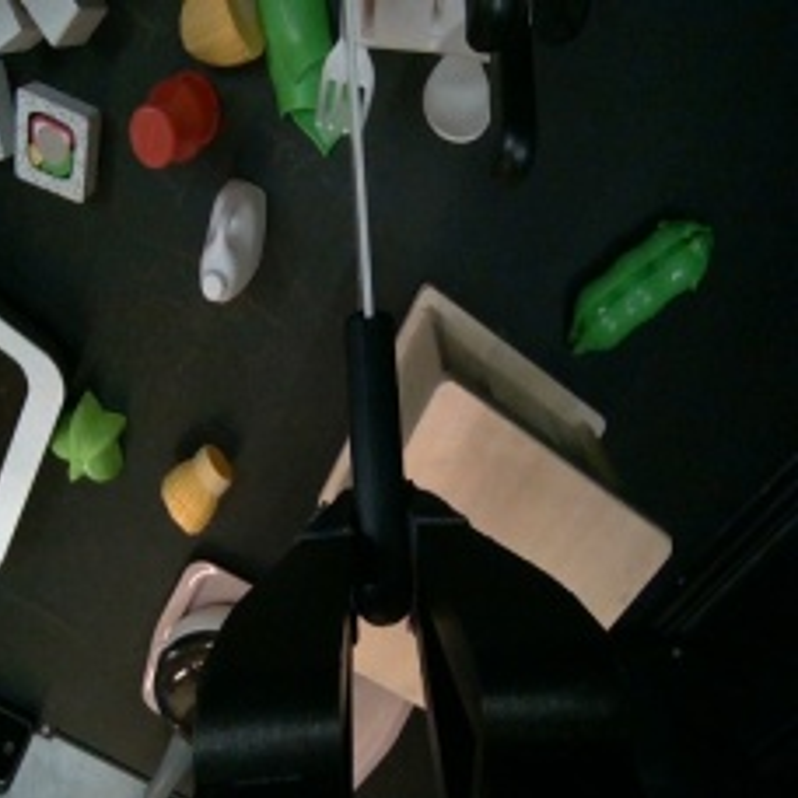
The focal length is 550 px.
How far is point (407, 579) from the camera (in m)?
0.12
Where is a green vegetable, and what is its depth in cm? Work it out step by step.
Pixel: (85, 435)
Edges: (58, 435), (117, 440)
Apparent size = √((117 - 58)² + (440 - 435)²) = 59 px
Physical size ≈ 3.8 cm
Depth = focal length · physical size / apparent size = 550 · 3.8 / 59 = 35.4 cm
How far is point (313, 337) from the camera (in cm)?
36.4
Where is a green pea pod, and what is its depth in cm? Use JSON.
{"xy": [673, 264], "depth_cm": 31.5}
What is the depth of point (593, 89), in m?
0.30
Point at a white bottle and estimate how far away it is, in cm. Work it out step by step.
Pixel: (232, 250)
Edges: (219, 302), (249, 184)
Apparent size = √((249 - 219)² + (302 - 184)²) = 122 px
Physical size ≈ 6.2 cm
Depth = focal length · physical size / apparent size = 550 · 6.2 / 122 = 28.0 cm
